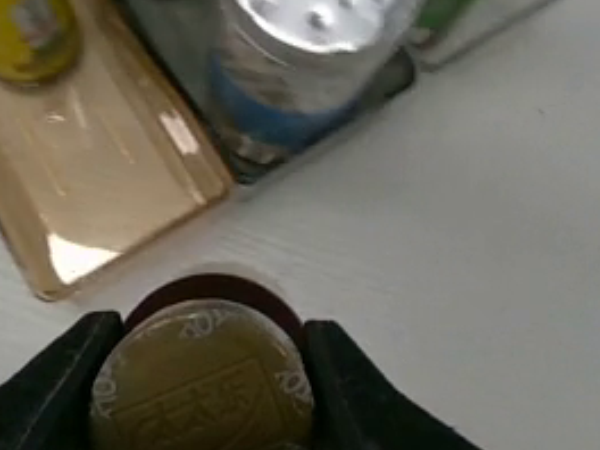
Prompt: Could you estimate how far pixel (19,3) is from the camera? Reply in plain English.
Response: Looks like 12.1 inches.

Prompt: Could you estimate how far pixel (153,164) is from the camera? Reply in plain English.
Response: Looks like 14.7 inches.

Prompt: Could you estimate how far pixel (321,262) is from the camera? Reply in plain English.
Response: Looks like 14.9 inches.

